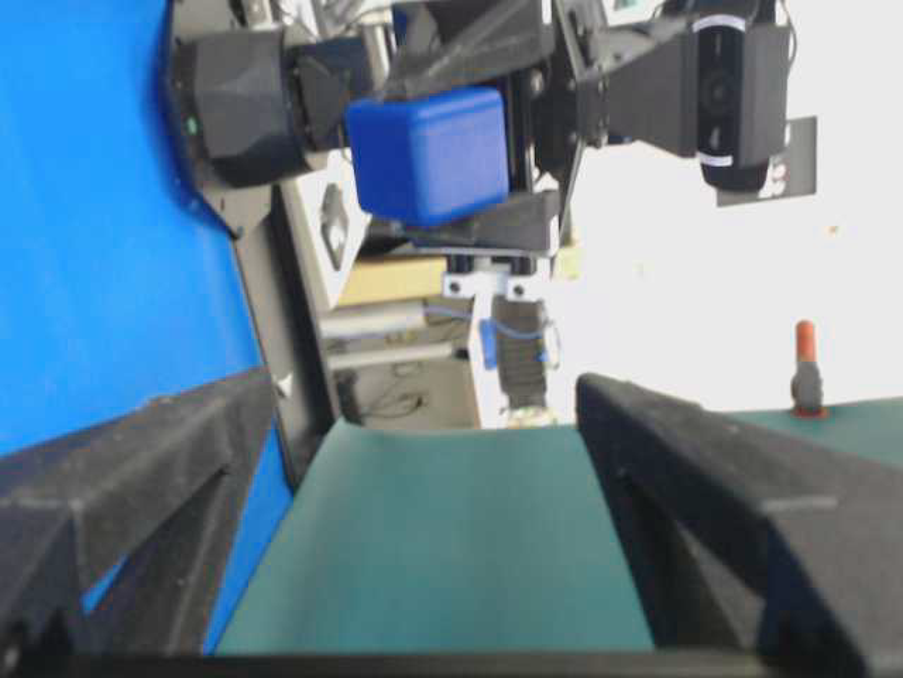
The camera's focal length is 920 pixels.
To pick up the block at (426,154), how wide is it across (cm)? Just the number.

5.3

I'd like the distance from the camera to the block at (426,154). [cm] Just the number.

29.3

